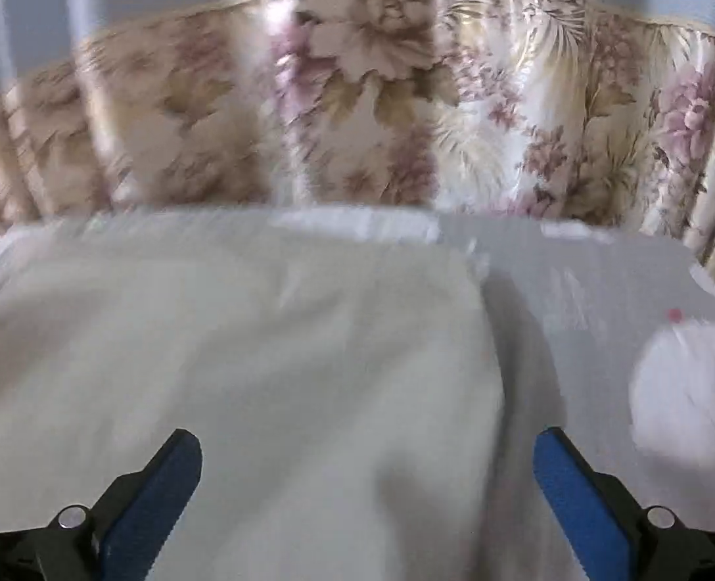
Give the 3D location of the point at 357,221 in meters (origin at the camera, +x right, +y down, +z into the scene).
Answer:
(0.000, -0.066, 0.387)

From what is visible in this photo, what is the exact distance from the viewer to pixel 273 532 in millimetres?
135

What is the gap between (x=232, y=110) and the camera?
498 mm

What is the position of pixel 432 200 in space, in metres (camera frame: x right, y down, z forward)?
(0.102, -0.125, 0.543)

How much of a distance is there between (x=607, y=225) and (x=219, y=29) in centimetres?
59.1

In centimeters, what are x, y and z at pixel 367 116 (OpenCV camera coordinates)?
(1.1, -20.5, 44.8)

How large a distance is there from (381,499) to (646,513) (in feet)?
0.336

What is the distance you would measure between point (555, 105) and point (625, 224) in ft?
0.670

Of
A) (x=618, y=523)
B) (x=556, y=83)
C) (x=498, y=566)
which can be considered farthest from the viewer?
(x=556, y=83)

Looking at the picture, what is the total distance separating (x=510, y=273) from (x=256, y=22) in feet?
1.305

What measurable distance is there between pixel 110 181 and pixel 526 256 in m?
0.517

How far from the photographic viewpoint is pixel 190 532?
5.39 inches

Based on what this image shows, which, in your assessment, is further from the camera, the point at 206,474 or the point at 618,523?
the point at 206,474

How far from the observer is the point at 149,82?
411 millimetres

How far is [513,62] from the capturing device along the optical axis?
0.352 meters

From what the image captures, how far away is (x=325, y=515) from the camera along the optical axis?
13.9 centimetres

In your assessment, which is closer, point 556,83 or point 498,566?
point 498,566

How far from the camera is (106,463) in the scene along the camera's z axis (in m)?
0.164

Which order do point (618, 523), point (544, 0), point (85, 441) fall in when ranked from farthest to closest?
1. point (544, 0)
2. point (85, 441)
3. point (618, 523)

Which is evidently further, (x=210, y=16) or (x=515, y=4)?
(x=210, y=16)

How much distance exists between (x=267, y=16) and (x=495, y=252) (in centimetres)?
34.9

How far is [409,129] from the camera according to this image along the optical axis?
48.8cm

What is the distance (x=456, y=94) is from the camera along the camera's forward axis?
0.431m
